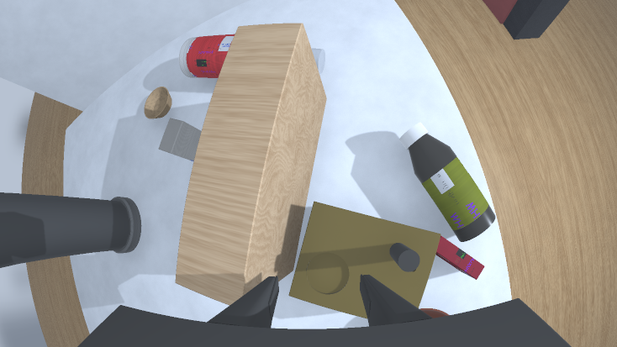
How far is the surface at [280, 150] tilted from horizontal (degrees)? 90°
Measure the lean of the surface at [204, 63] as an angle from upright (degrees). 40°
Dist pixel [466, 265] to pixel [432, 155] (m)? 0.110 m
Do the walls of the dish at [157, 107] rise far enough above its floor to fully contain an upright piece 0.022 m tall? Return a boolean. False
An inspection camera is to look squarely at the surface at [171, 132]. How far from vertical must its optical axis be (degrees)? 0°
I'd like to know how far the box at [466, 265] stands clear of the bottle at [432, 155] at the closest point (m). 0.009 m
